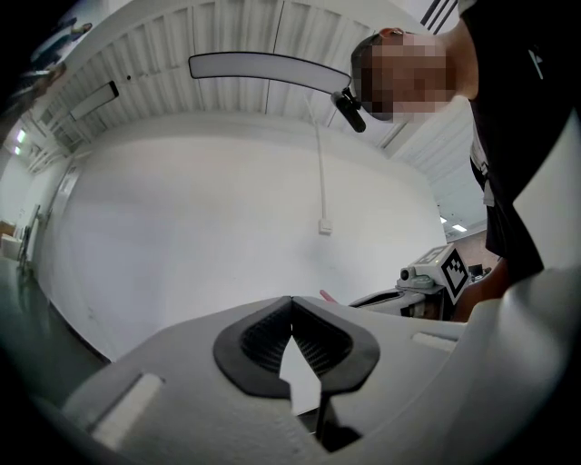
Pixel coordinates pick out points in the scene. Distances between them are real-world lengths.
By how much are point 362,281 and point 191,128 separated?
2.263 m

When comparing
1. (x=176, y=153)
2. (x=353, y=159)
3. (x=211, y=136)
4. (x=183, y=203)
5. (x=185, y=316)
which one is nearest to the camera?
(x=185, y=316)

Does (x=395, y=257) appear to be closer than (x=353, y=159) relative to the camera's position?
Yes

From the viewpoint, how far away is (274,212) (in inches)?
38.13

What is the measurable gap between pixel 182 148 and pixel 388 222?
2.144 meters

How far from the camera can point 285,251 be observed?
0.890m

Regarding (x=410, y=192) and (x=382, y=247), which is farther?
(x=410, y=192)

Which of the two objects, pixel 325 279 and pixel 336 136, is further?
pixel 336 136

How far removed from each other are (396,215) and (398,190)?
1.478ft

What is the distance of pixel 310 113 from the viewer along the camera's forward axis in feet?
4.513

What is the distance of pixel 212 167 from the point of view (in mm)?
995

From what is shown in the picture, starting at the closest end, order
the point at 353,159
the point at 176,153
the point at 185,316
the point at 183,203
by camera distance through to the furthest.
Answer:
1. the point at 185,316
2. the point at 183,203
3. the point at 176,153
4. the point at 353,159

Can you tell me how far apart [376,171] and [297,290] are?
1598 mm

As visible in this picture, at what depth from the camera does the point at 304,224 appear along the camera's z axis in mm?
985

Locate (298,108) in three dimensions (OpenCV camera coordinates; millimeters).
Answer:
(85, -1478, 1343)

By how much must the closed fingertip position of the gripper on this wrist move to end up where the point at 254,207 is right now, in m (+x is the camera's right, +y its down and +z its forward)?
(-0.269, -0.212, 0.841)

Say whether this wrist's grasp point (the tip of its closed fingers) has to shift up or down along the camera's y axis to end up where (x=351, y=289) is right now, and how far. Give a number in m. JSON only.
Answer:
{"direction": "down", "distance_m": 0.375}

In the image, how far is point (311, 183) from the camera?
3.720ft

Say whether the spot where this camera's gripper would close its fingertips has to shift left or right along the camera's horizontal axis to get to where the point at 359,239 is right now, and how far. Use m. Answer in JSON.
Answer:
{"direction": "right", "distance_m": 0.552}

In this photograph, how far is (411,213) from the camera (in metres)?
1.345

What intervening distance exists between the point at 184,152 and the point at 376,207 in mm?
1929

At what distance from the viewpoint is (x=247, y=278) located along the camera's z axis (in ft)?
2.570

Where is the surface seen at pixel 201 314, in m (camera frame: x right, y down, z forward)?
(-0.536, 0.507, 0.649)

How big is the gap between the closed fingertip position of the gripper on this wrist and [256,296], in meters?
0.765

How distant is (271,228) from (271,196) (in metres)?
0.256

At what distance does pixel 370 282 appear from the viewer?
3.073 ft

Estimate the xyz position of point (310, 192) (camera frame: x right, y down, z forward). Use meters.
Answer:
(0.161, -0.302, 1.094)
